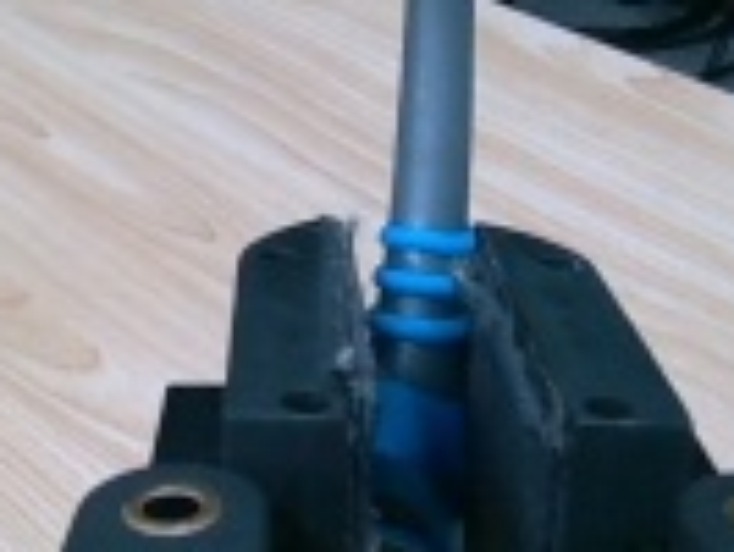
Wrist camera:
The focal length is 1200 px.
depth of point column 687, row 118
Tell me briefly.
Measured from the camera, point column 687, row 118 is 434 mm away.
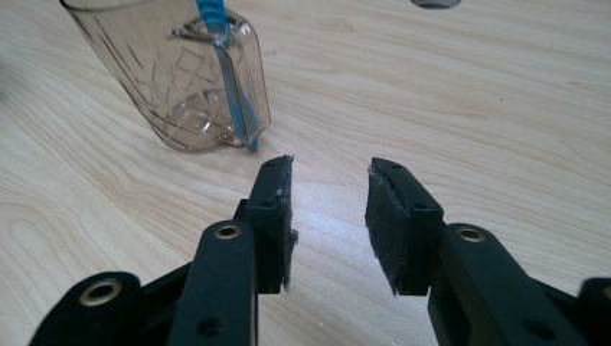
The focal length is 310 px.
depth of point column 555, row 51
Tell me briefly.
Measured from the camera, point column 555, row 51 is 245 mm away.
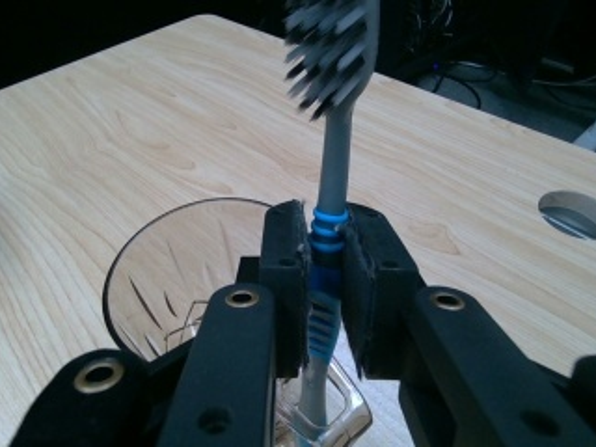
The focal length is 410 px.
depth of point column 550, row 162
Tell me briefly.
Measured from the camera, point column 550, row 162 is 338 mm away.
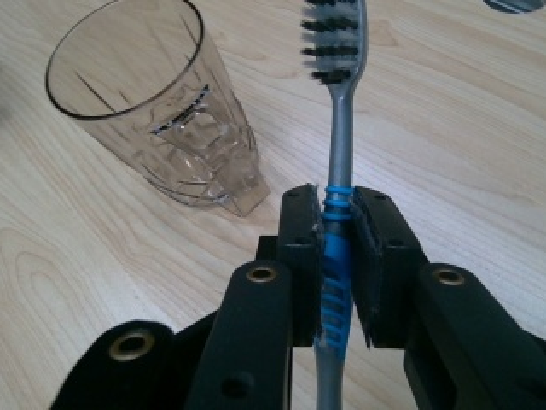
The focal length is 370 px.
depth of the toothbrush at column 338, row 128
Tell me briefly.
Measured from the camera, the toothbrush at column 338, row 128 is 86 mm away.
